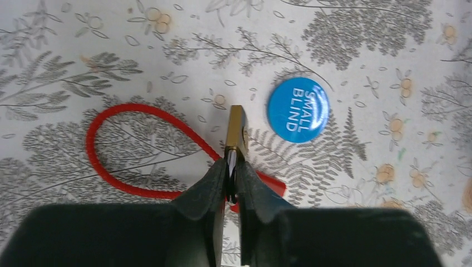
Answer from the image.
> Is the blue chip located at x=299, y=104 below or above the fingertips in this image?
Above.
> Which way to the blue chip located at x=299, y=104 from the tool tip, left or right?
Right.
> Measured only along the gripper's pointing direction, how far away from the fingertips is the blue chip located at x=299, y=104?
2.1 in.
